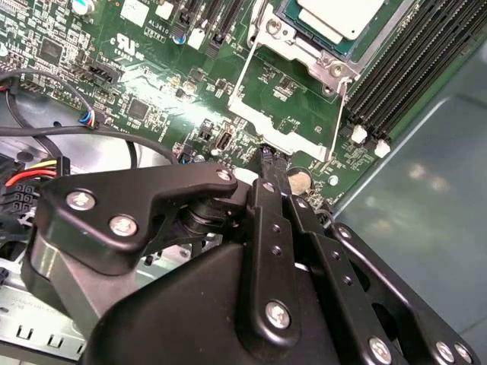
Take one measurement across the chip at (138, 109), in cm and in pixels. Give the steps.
Physical size ≈ 1.1 cm
Endpoints: (130, 105), (146, 114)
Size in pixels = √((146 − 130)² + (114 − 105)²) = 18 px
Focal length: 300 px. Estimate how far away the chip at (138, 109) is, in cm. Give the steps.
Distance from the camera = focal length × physical size ÷ size in pixels = 300 × 1.1 ÷ 18 = 18.3 cm
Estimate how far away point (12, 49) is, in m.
0.18
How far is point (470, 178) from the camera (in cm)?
15.2
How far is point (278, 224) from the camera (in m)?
0.10
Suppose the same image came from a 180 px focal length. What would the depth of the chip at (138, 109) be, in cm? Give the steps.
Distance from the camera = focal length × physical size ÷ size in pixels = 180 × 1.1 ÷ 18 = 11.0 cm
